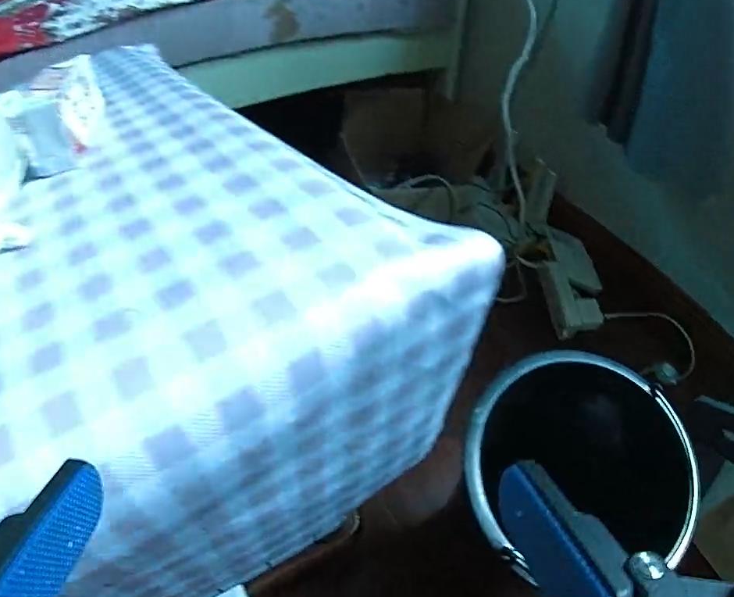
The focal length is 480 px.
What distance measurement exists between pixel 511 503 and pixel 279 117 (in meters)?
1.027

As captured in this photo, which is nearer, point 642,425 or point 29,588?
point 29,588

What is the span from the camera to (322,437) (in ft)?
0.712

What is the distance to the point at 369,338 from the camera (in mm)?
190

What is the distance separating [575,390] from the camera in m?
0.458

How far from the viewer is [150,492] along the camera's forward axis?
15.0cm

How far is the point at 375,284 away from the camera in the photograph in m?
0.193

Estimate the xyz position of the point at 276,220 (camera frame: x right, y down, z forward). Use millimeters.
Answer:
(-41, -36, 214)

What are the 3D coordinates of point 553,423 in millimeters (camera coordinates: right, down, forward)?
(213, 136, 496)

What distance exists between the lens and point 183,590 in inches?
9.80

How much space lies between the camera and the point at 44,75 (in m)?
0.263

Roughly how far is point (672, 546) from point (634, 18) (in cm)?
66.2

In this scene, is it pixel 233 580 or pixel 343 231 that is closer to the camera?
pixel 343 231

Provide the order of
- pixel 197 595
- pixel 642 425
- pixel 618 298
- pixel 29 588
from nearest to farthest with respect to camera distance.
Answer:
pixel 29 588
pixel 197 595
pixel 642 425
pixel 618 298

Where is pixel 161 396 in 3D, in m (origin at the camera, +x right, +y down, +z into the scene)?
(-0.069, 0.033, 0.149)

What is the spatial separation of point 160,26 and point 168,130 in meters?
0.409

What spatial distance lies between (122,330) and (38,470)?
62mm

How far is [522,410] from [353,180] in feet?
1.875

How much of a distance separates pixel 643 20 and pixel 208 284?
706 millimetres

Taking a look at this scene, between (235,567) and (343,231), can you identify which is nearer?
(343,231)

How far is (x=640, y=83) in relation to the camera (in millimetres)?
573

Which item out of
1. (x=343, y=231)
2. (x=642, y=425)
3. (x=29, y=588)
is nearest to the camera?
(x=29, y=588)

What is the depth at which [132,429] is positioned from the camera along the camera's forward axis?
0.142 m
